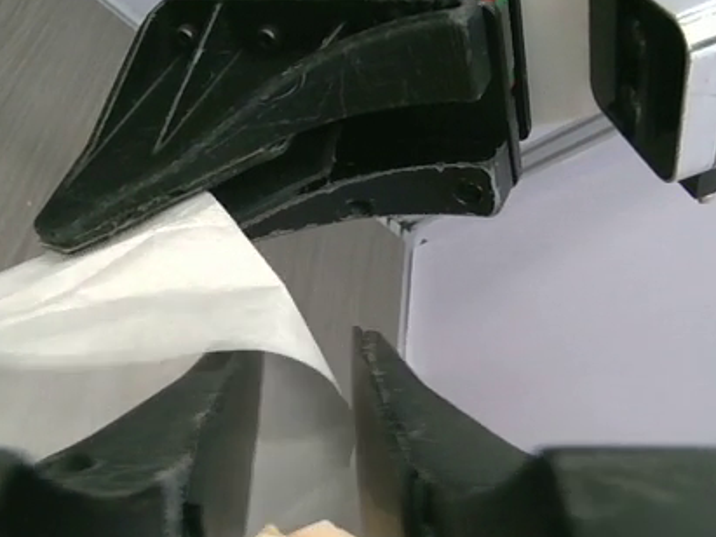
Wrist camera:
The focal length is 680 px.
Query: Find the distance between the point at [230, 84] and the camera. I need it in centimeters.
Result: 19 centimeters
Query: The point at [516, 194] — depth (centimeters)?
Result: 93 centimeters
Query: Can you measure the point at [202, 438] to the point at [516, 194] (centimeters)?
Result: 89 centimeters
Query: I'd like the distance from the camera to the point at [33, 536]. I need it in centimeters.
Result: 4 centimeters
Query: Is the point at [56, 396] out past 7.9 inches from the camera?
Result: No
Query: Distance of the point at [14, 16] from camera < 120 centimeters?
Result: Yes
